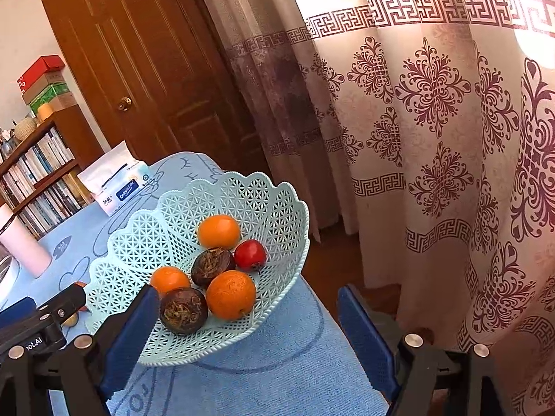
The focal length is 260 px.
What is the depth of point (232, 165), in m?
1.402
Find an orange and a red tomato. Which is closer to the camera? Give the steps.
Orange: pixel (231, 293), depth ≈ 18.0 cm
Red tomato: pixel (249, 254), depth ≈ 22.5 cm
Comparison: 18.0 < 22.5
Closer: orange
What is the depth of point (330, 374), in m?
0.138
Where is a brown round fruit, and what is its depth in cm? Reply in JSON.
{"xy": [184, 311], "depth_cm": 18.6}
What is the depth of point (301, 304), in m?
0.194
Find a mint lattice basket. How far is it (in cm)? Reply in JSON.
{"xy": [155, 238], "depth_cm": 28.9}
